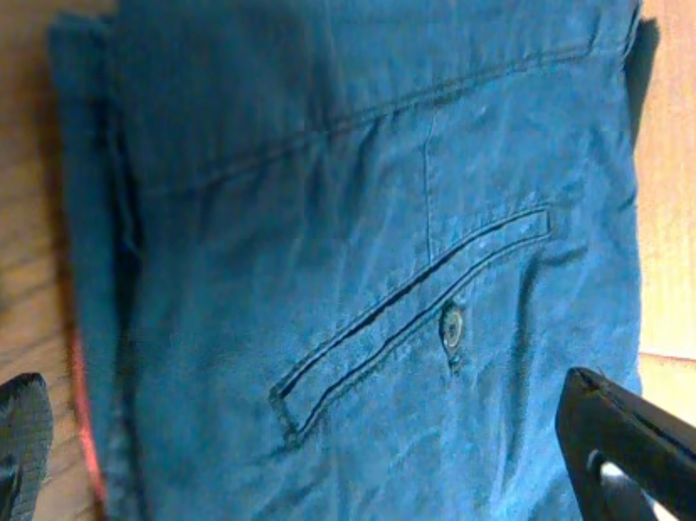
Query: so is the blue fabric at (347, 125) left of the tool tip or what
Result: no
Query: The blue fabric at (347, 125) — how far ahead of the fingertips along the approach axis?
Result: 6.1 cm
